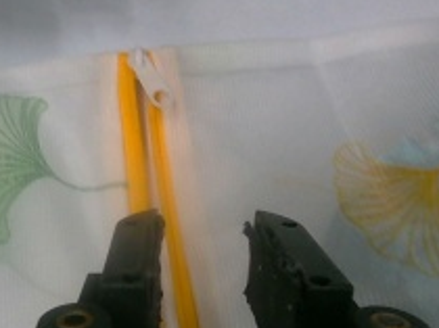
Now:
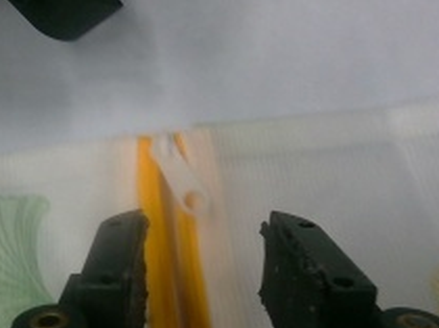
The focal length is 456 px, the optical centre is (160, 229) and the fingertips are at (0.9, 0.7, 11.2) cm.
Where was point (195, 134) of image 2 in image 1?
[162, 53]
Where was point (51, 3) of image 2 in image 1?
out of view
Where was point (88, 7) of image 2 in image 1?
out of view
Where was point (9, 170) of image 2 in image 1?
[14, 78]
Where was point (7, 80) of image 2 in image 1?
[7, 6]
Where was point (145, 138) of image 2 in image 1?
[123, 53]
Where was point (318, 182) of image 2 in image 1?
[257, 91]
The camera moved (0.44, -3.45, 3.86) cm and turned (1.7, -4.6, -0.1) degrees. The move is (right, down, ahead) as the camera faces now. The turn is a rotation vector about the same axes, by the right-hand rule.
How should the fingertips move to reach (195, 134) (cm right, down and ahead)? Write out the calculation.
Same point in image 1: (162, 53)
Lens distortion: small
With the camera's turn undone = (162, 53) rotated by (-1.7, 4.6, 0.1) degrees = (199, 68)
Parallax in y = 68 - 134 = -66 px
Pixels from centre = 68 - 229 = -161 px
Depth = (focal length * move down - pixels from centre * move ahead) / parallax = (456 * (-3.45) - (-161) * 3.86) / (-66) = (-1573.2 - (-621.46)) / (-66) = -951.74 / (-66) = 14.4 cm
Right of the camera = (x - centre x) * depth / focal length = (195 - 160) * 14.4 / 456 = 1.1 cm
Down from the camera = (y - centre y) * depth / focal length = (134 - 229) * 14.4 / 456 = -3.0 cm
From the fingertips = (right, down, depth) - fingertips = (1.1, -3.0, 14.4) - (0.9, 0.7, 11.2) = (0.2, -3.7, 3.2) cm
Would the fingertips close on that exact spot? no
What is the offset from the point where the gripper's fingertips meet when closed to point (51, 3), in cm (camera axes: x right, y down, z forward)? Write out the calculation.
Same point in image 1: out of view, so can't triangulate
Depth ~ 12.0 cm
Right of the camera = (x - centre x) * depth / focal length = (51 - 160) * 12.0 / 456 = -2.9 cm
Down from the camera = (y - centre y) * depth / focal length = (3 - 229) * 12.0 / 456 = -5.9 cm
From the fingertips = (right, down, depth) - fingertips = (-2.9, -5.9, 12.0) - (0.9, 0.7, 11.2) = (-3.8, -6.6, 0.8) cm
Would the fingertips close on that exact spot? no
